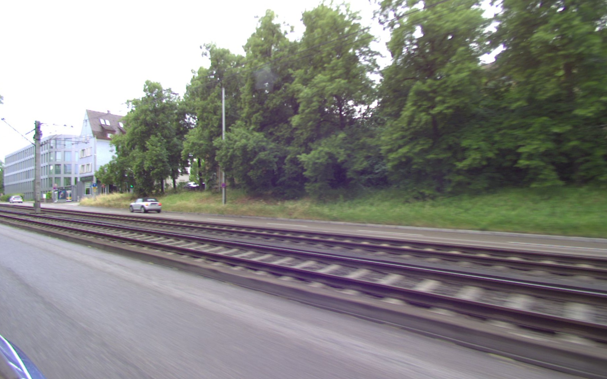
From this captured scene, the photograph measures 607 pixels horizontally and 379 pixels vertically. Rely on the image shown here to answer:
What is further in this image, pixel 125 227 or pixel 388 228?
pixel 388 228

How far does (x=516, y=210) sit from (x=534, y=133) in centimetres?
392

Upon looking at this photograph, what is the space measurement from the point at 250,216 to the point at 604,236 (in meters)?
19.8

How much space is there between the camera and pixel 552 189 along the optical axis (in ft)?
59.9

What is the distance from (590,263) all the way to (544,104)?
13241 mm

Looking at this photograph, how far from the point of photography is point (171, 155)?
140 feet

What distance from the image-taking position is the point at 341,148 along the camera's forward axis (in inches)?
914

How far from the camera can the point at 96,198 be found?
5167 cm

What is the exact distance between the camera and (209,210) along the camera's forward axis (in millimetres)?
29673

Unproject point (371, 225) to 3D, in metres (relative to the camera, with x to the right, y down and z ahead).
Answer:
(3.80, 1.95, 19.40)

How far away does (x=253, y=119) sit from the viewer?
2844cm

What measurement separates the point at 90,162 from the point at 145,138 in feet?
101

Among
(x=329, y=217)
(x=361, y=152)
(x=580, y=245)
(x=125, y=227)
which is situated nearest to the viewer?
(x=580, y=245)

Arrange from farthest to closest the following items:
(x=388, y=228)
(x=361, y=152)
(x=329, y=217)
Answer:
(x=361, y=152) → (x=329, y=217) → (x=388, y=228)

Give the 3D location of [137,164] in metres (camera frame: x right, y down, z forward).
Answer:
(-20.06, -2.93, 41.00)

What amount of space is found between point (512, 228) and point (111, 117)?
245 feet

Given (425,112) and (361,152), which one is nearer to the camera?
(425,112)

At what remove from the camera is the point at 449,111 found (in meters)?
18.7

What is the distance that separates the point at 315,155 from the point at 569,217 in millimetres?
13577

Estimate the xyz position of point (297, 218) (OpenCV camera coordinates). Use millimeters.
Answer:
(-426, 1859, 22855)

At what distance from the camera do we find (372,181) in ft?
108

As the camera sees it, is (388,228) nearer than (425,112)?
Yes

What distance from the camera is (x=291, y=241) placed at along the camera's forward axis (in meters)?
10.9
